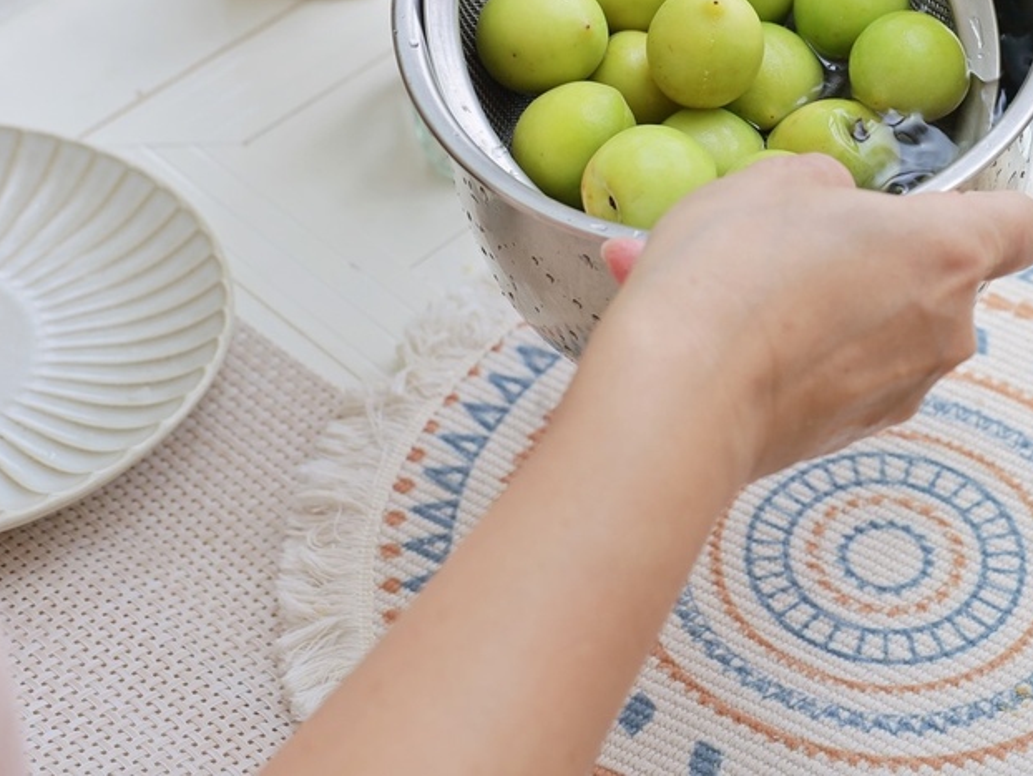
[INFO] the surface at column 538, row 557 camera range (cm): 58.0
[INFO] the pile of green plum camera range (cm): 70.5
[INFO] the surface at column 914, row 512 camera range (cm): 83.7
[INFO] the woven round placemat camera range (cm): 83.1
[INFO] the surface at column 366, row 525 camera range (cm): 84.1
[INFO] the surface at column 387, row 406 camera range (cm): 88.1
